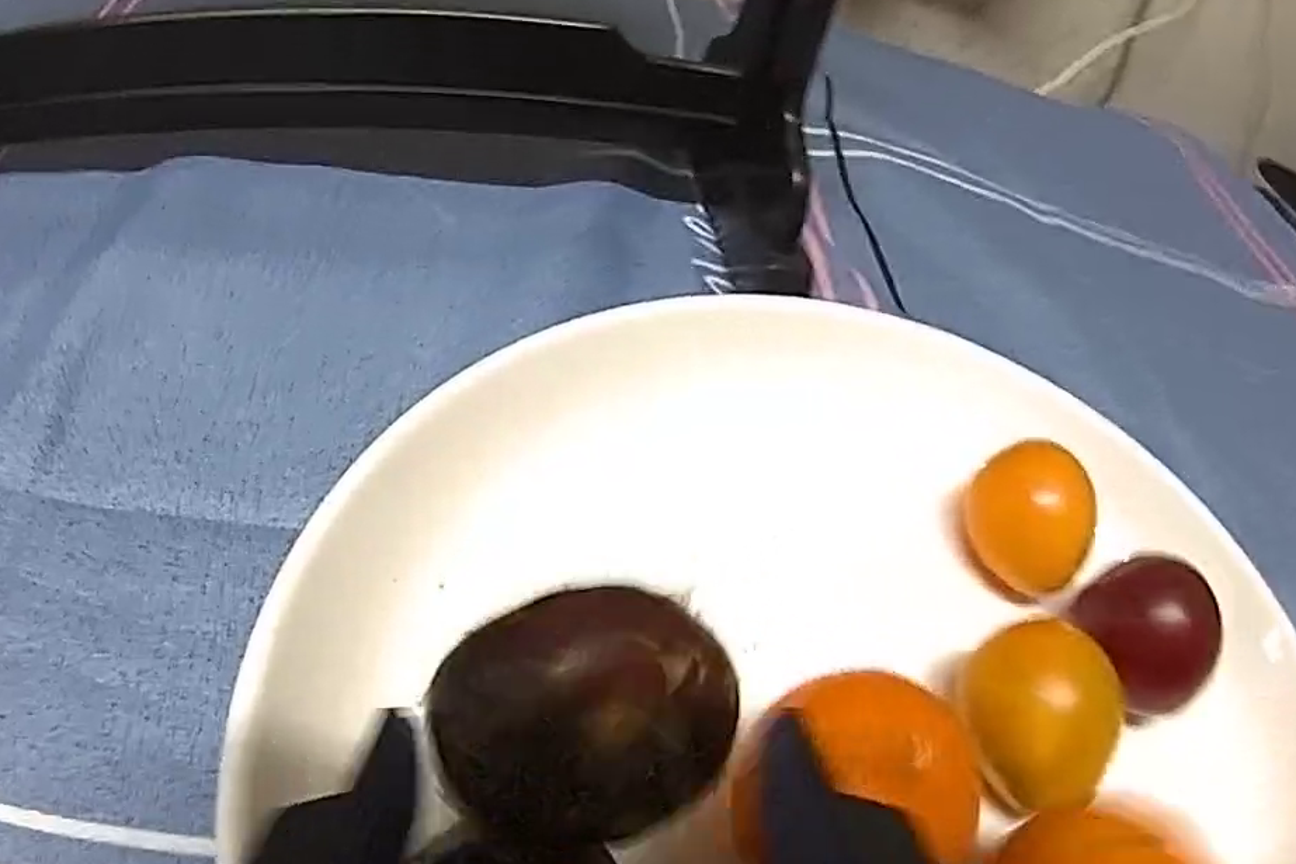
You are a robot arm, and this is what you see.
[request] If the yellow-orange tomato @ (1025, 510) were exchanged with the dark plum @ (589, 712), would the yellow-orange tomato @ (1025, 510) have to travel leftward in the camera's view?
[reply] Yes.
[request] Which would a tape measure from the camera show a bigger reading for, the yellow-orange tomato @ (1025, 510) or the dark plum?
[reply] The yellow-orange tomato.
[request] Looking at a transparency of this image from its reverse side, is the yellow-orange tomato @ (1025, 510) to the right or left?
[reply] Left.
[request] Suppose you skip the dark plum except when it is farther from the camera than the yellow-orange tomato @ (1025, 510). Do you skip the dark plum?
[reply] Yes.
